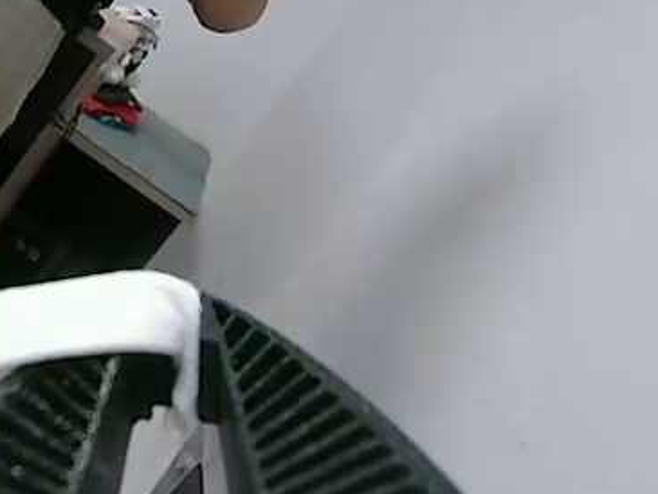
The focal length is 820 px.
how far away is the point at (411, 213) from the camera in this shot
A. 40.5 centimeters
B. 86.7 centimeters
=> B
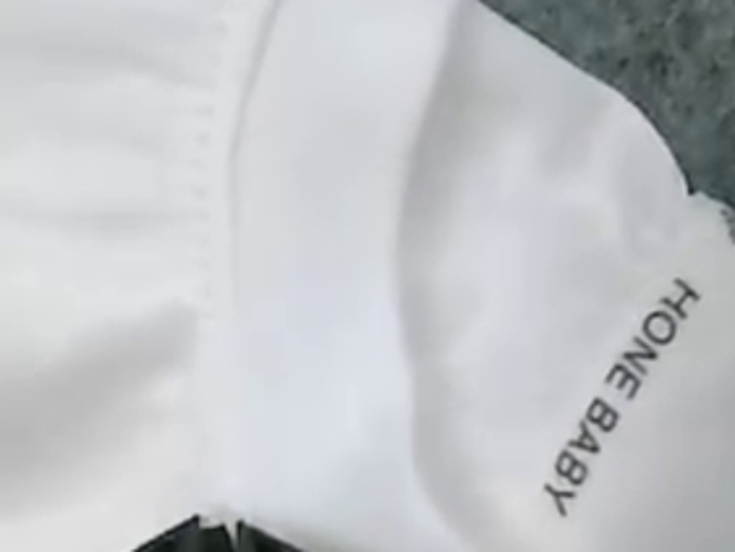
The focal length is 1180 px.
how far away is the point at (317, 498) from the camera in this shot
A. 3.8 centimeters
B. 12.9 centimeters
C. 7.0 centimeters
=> B
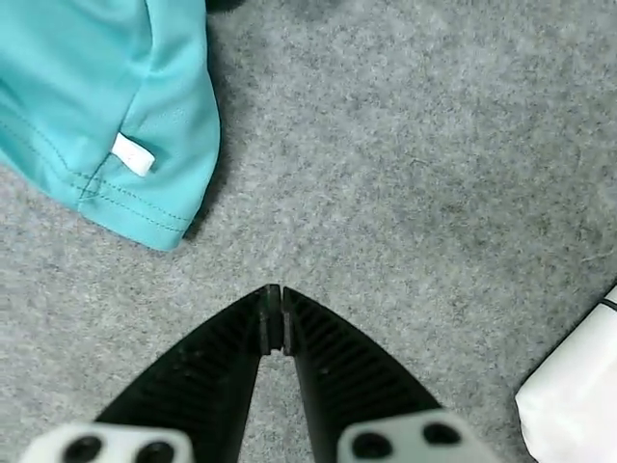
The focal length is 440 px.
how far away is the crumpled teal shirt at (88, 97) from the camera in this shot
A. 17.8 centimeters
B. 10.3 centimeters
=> A
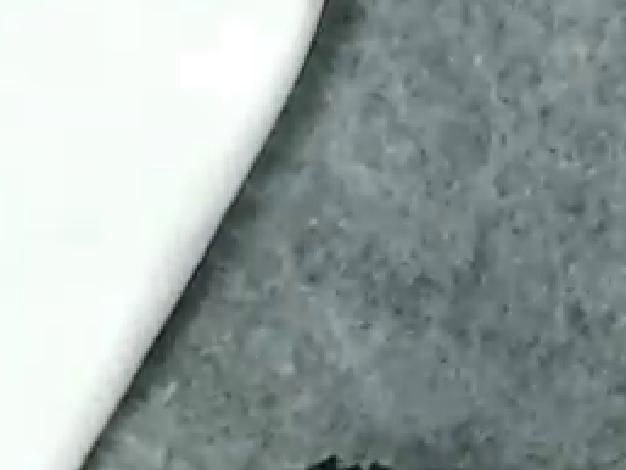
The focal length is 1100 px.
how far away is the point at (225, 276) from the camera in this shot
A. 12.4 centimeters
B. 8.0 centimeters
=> A
